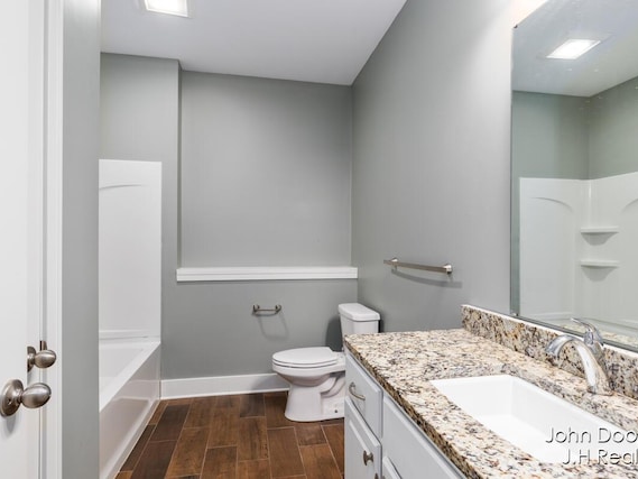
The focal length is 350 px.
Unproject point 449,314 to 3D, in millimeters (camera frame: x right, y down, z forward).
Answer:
(598, 346, 1619)

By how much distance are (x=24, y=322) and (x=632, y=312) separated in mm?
1420

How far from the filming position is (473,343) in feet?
4.09

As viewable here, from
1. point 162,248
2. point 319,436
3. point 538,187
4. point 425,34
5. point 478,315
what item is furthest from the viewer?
point 162,248

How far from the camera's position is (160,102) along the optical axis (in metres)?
2.60

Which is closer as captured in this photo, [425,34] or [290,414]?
[425,34]

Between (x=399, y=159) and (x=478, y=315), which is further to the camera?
(x=399, y=159)

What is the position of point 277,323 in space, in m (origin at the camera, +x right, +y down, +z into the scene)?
(-0.34, 0.69, 2.87)

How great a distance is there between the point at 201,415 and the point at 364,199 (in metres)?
1.96

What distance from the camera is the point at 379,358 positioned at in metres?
1.08

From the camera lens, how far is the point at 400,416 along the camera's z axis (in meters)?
0.86

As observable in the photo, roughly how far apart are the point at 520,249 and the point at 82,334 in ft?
4.76

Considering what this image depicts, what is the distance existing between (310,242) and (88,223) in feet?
6.76

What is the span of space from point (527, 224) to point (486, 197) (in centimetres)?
24

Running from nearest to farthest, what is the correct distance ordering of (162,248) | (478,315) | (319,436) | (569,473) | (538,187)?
(569,473) < (538,187) < (478,315) < (319,436) < (162,248)

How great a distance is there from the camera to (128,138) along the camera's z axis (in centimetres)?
257

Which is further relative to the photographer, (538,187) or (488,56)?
(488,56)

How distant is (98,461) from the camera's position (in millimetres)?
1199

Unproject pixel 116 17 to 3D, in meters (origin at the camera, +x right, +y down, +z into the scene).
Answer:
(-1.26, -1.38, 2.14)

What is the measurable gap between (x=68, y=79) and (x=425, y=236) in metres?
1.57

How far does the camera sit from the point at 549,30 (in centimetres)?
111

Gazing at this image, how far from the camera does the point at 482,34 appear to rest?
1.40 meters

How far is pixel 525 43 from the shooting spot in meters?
1.20
